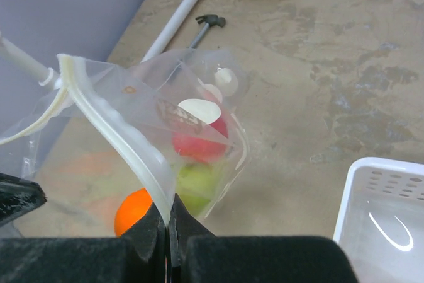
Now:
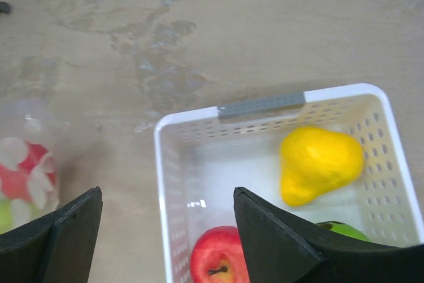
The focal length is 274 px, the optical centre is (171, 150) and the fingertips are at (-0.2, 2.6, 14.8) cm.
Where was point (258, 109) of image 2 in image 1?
out of view
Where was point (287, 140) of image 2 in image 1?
out of view
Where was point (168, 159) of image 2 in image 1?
[350, 200]
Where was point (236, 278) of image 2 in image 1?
out of view
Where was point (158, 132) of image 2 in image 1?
[354, 170]
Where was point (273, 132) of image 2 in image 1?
out of view
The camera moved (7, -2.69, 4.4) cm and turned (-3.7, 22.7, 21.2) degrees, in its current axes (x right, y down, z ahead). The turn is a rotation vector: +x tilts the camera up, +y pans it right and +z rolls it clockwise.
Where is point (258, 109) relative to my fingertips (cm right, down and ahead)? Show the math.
In image 1: out of view, so can't triangulate
Depth ≈ 25.3 cm
Right of the camera = (x - centre x) * depth / focal length = (258 - 171) * 25.3 / 274 = 8.0 cm
Down from the camera = (y - centre y) * depth / focal length = (109 - 150) * 25.3 / 274 = -3.8 cm
From the fingertips = (right, down, depth) - fingertips = (8.0, -3.8, 25.3) - (-0.2, 2.6, 14.8) = (8.2, -6.4, 10.5) cm
Between the fingers? no
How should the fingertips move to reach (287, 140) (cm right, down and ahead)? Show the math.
In image 1: out of view, so can't triangulate
Depth ≈ 27.7 cm
Right of the camera ≈ 11.9 cm
Down from the camera ≈ -1.0 cm
From the fingertips = (right, down, depth) - fingertips = (11.9, -1.0, 27.7) - (-0.2, 2.6, 14.8) = (12.1, -3.6, 12.9) cm
Between the fingers? no
